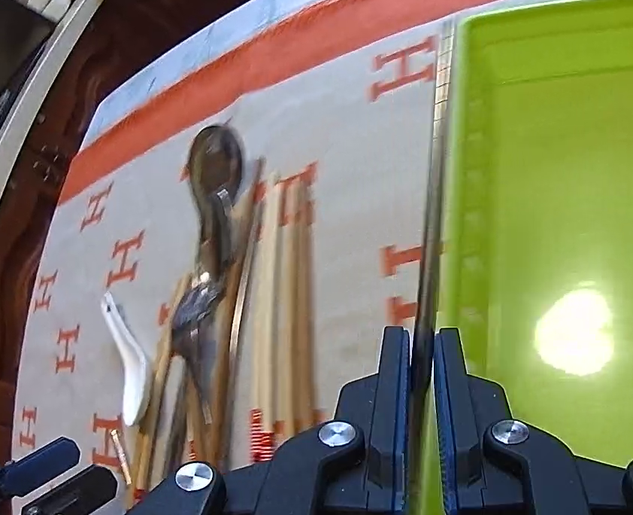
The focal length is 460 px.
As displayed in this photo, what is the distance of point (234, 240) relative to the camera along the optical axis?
27.7cm

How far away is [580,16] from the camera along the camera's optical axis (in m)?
0.177

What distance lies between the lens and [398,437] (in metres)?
0.081

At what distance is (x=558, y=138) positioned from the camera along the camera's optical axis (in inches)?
7.77

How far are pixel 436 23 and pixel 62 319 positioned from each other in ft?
1.388

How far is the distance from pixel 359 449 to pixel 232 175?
251 mm

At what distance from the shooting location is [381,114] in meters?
0.273

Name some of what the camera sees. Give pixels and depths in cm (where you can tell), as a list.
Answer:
- thin metal chopstick (433, 195)
- green tray (593, 195): 17.7 cm

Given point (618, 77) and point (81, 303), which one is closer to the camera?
point (618, 77)

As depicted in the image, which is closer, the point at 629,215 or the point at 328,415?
the point at 629,215

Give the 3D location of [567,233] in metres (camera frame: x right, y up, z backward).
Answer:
(0.108, 0.010, -0.178)

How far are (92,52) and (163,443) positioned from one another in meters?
0.798

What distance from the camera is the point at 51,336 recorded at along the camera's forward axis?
0.412 m

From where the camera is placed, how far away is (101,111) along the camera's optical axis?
594 millimetres

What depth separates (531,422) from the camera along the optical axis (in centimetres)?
15.8

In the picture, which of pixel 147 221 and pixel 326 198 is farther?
pixel 147 221

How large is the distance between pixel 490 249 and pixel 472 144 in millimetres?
48

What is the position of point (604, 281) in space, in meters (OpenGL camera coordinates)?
(0.117, -0.011, -0.161)
